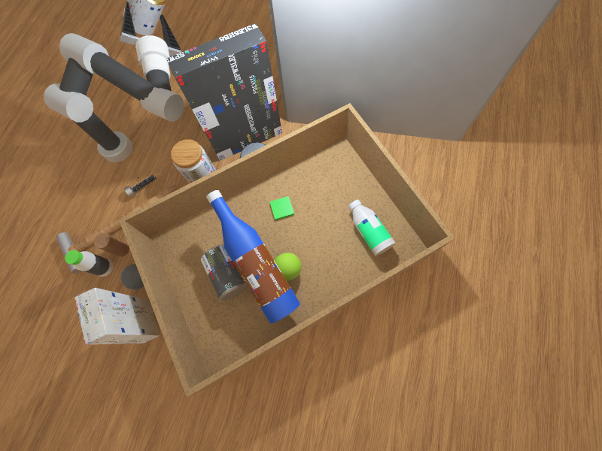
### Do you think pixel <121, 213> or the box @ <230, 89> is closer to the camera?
The box @ <230, 89>, I think.

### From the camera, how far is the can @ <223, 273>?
That's 27 inches.

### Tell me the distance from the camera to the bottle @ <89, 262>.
Somewhere near 28 inches.

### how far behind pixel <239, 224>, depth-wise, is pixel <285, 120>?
Looks like 10 inches.

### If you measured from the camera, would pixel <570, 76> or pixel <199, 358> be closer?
The nearer one is pixel <199, 358>.

